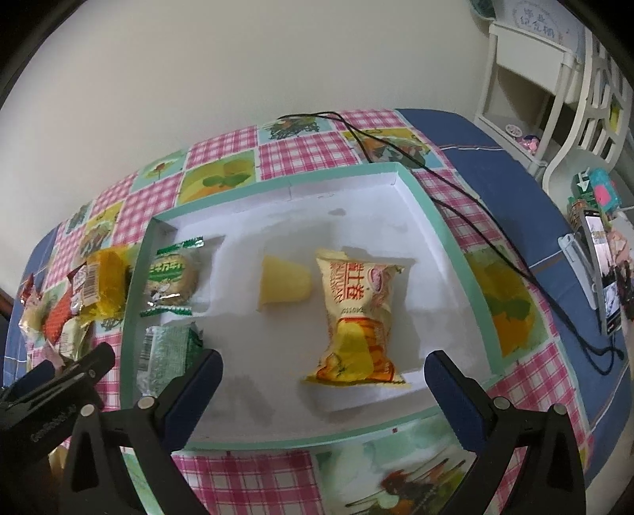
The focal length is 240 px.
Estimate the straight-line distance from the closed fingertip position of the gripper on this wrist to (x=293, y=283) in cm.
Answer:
5.7

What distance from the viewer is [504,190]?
25.1 cm

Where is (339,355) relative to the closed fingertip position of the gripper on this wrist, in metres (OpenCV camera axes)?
(0.009, 0.007, 0.004)

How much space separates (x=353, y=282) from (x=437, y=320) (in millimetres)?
80

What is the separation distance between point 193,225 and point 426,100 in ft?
1.636

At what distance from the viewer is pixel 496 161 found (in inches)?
11.36

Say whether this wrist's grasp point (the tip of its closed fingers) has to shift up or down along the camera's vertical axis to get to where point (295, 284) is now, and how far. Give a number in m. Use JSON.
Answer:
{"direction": "up", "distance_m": 0.032}

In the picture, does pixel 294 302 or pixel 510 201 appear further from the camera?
pixel 510 201

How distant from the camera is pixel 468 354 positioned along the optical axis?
0.156 meters

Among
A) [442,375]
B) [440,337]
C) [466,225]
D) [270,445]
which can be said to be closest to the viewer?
[442,375]

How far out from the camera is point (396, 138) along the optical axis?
11.98 inches

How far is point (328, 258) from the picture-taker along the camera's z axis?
179mm

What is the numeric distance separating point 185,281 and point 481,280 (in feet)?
0.869

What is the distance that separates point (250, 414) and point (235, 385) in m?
0.024

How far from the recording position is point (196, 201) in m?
0.227

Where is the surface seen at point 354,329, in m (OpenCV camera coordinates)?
(0.019, 0.029, 0.136)

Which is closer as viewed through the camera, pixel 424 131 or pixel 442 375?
pixel 442 375

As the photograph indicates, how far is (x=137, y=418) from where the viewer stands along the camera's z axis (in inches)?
2.03

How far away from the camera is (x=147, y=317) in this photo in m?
0.189

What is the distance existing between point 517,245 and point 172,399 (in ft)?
1.030

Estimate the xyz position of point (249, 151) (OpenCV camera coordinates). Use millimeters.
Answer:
(-104, -185, 308)

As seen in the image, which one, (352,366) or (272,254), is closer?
(352,366)

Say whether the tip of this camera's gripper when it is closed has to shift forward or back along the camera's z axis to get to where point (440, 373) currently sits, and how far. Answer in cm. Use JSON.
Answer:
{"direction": "back", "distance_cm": 4.0}

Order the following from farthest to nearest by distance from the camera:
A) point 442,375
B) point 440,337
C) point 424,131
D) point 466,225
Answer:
point 424,131 > point 466,225 > point 440,337 > point 442,375

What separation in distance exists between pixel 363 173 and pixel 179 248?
20.2 cm

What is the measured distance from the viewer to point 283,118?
0.363 metres

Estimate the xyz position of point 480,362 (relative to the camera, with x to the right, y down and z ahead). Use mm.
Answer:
(120, 63, 147)
